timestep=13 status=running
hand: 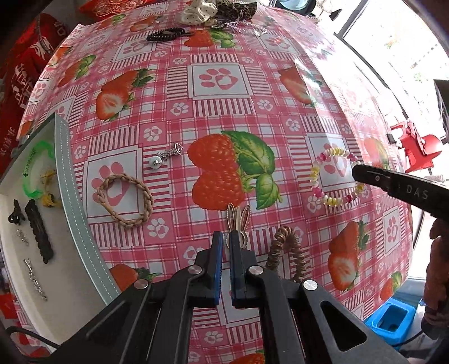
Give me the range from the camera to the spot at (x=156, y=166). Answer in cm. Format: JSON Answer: {"estimate_cm": 14.8}
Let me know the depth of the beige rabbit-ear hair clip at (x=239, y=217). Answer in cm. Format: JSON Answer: {"estimate_cm": 15.4}
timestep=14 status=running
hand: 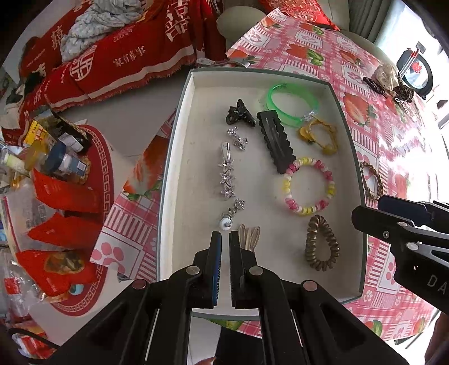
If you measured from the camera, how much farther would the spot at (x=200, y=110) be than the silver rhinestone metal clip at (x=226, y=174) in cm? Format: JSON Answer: {"estimate_cm": 3.2}
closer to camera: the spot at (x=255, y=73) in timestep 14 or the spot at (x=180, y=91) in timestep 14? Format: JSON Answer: {"estimate": "spot at (x=255, y=73) in timestep 14"}
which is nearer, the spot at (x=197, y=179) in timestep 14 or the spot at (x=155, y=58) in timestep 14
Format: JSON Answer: {"estimate": "spot at (x=197, y=179) in timestep 14"}
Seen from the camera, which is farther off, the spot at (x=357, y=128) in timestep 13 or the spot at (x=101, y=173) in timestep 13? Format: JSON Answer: {"estimate": "spot at (x=357, y=128) in timestep 13"}
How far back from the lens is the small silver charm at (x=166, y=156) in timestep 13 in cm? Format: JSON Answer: {"estimate_cm": 15.6}
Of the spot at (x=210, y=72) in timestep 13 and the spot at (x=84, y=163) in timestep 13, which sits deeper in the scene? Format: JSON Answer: {"estimate": "spot at (x=210, y=72) in timestep 13"}
